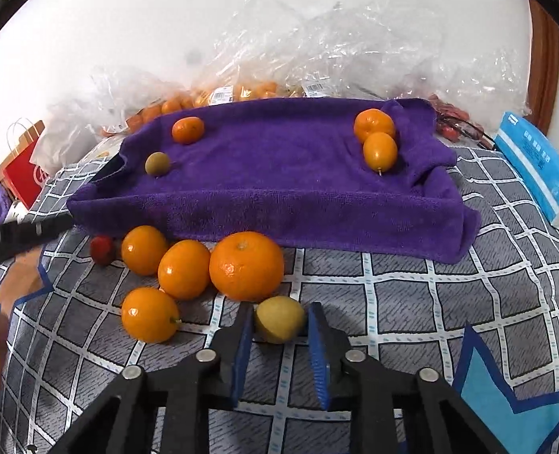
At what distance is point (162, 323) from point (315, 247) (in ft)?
0.329

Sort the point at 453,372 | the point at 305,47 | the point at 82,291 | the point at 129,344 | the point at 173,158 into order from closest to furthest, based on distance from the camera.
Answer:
the point at 453,372, the point at 129,344, the point at 82,291, the point at 173,158, the point at 305,47

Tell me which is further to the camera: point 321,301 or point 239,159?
point 239,159

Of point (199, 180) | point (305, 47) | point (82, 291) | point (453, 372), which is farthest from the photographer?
point (305, 47)

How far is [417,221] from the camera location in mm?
128

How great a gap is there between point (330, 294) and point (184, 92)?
47.6 centimetres

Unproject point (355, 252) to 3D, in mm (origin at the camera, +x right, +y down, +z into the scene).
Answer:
(48, 16, 150)

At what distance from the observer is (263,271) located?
11.9cm

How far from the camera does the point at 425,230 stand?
129mm

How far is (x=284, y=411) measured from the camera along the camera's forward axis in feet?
0.278

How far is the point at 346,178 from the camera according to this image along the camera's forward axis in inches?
7.71

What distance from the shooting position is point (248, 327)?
96mm

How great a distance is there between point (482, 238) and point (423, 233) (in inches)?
2.57

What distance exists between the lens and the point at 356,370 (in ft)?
0.216

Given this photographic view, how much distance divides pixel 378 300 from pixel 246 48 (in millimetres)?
420

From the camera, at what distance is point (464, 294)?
0.114 m

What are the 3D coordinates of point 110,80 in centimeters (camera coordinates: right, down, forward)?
(-27.0, -24.4, 27.4)

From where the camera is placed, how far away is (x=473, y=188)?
0.174 meters

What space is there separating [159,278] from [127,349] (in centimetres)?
4.8

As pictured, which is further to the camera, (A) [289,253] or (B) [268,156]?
(B) [268,156]

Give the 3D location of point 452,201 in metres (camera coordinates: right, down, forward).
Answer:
(0.104, -0.018, 0.121)

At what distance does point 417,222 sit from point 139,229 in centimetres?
17.5

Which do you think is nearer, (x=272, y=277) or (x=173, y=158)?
(x=272, y=277)
